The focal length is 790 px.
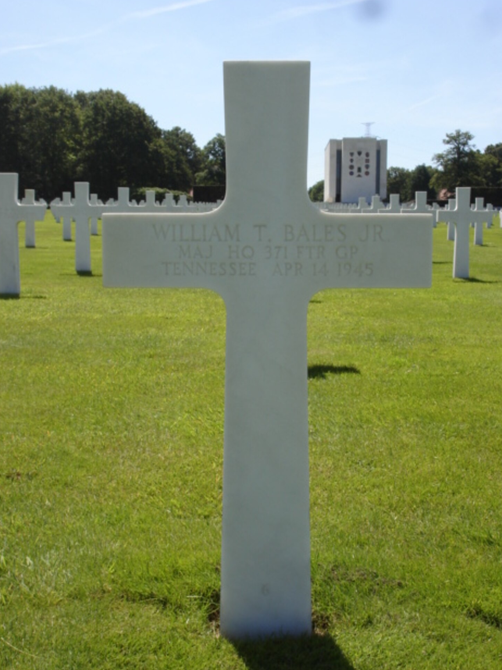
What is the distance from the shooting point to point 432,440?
5031 millimetres

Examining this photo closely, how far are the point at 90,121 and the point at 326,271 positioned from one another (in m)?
67.2

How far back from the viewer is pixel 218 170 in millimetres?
79448

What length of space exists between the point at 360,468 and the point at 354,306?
7.49m

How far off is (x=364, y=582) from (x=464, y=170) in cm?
7898

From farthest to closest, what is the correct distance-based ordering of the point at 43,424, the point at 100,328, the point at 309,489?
the point at 100,328 → the point at 43,424 → the point at 309,489

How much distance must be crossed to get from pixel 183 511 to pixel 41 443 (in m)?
1.40

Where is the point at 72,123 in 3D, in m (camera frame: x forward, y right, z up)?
(69.15, -15.68, 18.54)

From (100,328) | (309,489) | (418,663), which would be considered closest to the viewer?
(418,663)

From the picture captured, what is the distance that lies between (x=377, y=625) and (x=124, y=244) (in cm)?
168

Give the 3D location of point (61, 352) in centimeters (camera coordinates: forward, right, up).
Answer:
(788, -190, -17)

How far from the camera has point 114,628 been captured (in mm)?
2875

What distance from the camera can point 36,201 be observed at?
54.6 metres

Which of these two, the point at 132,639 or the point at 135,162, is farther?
the point at 135,162

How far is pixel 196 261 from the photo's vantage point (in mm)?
2783

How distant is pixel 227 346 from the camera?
280 centimetres

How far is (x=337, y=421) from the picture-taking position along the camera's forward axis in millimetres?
5431

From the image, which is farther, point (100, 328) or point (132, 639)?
point (100, 328)

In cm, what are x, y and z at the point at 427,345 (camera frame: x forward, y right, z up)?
(845, 190, -11)

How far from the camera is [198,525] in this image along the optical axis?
3754mm

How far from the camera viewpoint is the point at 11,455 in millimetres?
4725

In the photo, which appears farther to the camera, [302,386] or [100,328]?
[100,328]

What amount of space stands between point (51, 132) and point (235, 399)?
69.4 metres
